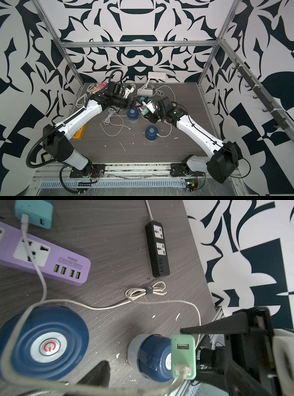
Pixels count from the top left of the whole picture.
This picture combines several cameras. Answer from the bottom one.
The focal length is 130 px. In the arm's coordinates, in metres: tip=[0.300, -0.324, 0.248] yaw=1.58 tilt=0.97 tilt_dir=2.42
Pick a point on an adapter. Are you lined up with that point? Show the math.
Adapter: pixel (183, 356)
Where the gripper would land if lowered vertically: (84, 340)
Offset right in the picture ≈ 0.036 m
Offset up in the picture ≈ 0.001 m
Picture right, in the arm's axes = (cos(yaw), sin(yaw)) = (cos(1.58), sin(1.58)) = (-0.009, 1.000)
Picture up, in the arm's axes = (-sin(yaw), cos(yaw)) = (-1.000, -0.009)
Move = offset right × picture right + offset up × picture up = 0.036 × (-0.009, 1.000) + 0.001 × (-1.000, -0.009) = (-0.001, 0.036) m
Target = tip + move = (0.300, -0.324) + (-0.001, 0.036) = (0.299, -0.288) m
Length of the move = √((-0.001)² + 0.036²) = 0.036 m
Lined up (within 0.02 m)? 0.036 ≥ 0.02, so no
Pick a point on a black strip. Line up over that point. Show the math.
Black strip: pixel (157, 248)
Where the gripper would land if lowered vertically: (84, 340)
Offset right in the picture ≈ 0.160 m
Offset up in the picture ≈ 0.241 m
Picture right, in the arm's axes = (cos(yaw), sin(yaw)) = (cos(1.58), sin(1.58)) = (-0.009, 1.000)
Picture up, in the arm's axes = (-sin(yaw), cos(yaw)) = (-1.000, -0.009)
Move = offset right × picture right + offset up × picture up = 0.160 × (-0.009, 1.000) + 0.241 × (-1.000, -0.009) = (-0.242, 0.158) m
Target = tip + move = (0.300, -0.324) + (-0.242, 0.158) = (0.058, -0.166) m
Length of the move = √((-0.242)² + 0.158²) = 0.289 m
Lined up to begin with (within 0.02 m)? 0.289 ≥ 0.02, so no
